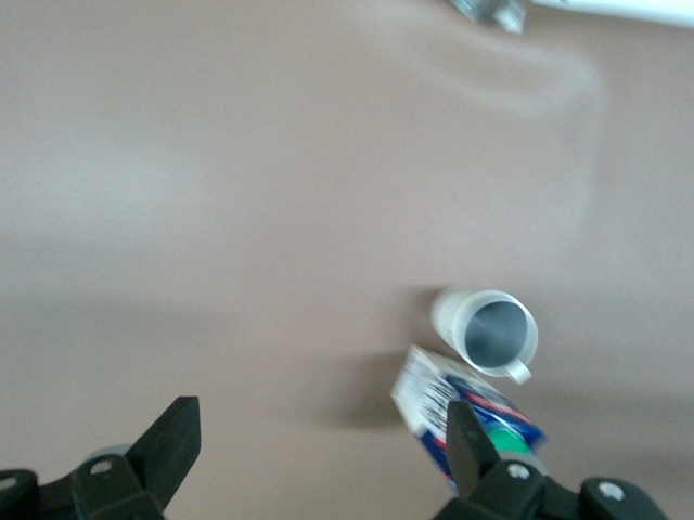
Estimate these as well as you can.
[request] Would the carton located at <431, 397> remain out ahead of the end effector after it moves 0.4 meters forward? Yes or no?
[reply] no
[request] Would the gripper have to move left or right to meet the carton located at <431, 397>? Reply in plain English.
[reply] To bring the tool in line with the carton located at <431, 397>, nudge it right.
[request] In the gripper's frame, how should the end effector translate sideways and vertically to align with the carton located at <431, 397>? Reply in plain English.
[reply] The alignment correction needed for the carton located at <431, 397> in the tool frame is 0.088 meters right and 0.086 meters down.
